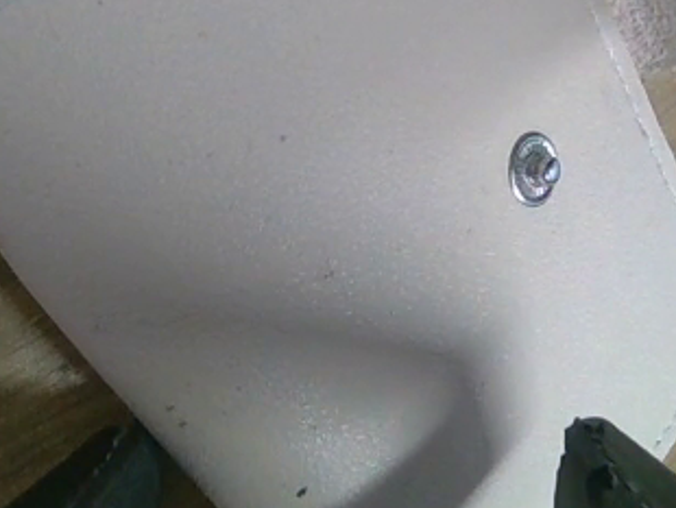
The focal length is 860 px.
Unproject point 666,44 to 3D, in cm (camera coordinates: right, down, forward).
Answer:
(4.7, -3.0, 12.0)

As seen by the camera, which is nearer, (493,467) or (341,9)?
(341,9)

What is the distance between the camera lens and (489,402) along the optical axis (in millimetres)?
106

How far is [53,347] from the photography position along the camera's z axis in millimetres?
93

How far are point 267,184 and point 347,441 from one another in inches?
1.19

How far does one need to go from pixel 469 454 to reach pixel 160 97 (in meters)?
0.057

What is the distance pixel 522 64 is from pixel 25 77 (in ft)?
0.190

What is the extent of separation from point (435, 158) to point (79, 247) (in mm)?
40

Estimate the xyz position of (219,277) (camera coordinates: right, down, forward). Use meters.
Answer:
(-0.012, 0.002, 0.086)

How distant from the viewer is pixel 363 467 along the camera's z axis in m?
0.098

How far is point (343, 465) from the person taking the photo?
9.7cm

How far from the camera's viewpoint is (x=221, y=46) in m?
0.082

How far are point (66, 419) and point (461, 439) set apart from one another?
1.78 inches

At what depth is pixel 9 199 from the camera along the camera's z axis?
7.6 cm

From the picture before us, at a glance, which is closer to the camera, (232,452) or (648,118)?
(232,452)

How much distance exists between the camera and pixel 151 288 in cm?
8.4

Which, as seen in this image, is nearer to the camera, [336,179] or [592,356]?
[336,179]

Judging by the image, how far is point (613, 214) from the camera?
115 mm

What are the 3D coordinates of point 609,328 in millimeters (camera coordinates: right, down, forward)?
(37, 10, 117)

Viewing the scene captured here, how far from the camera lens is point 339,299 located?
0.303 ft
